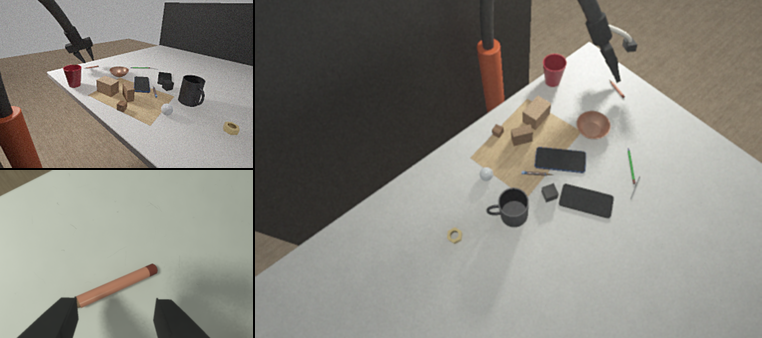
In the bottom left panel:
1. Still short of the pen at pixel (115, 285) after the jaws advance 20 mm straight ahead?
yes
